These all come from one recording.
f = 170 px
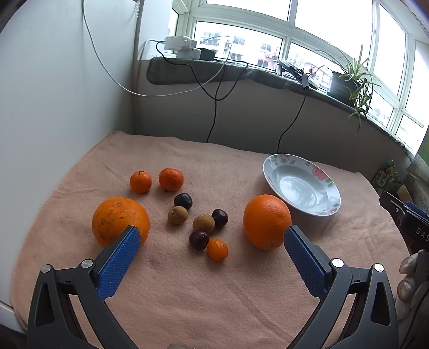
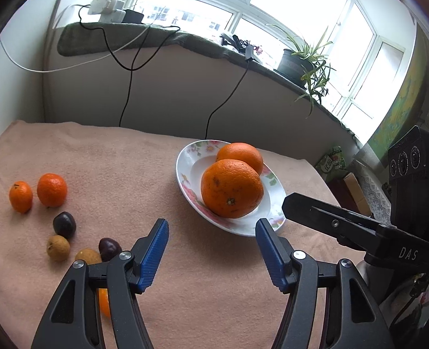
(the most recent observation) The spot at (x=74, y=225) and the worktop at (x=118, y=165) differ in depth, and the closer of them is the spot at (x=74, y=225).
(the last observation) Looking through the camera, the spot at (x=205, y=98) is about 41.0 cm away.
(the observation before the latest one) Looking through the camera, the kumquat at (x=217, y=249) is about 18.4 cm away.
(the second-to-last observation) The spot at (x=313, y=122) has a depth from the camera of 49.4 cm.
